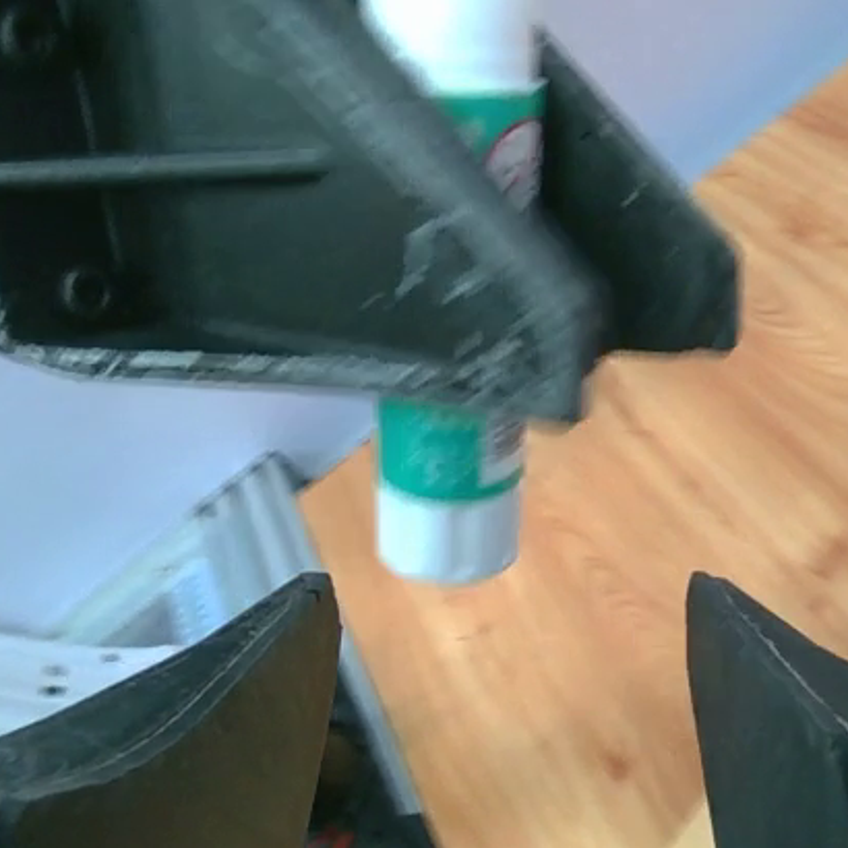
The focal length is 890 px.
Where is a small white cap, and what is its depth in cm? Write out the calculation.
Position in the image: (462, 42)
Endpoints: (385, 46), (536, 46)
Span in the image = 536 − 385 = 151 px
True span ≈ 1.6 cm
Distance from the camera = focal length × true span / span in the image = 890 × 1.6 / 151 = 9.4 cm
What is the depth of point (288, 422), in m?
0.77
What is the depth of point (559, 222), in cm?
10.3
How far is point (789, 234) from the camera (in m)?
0.63
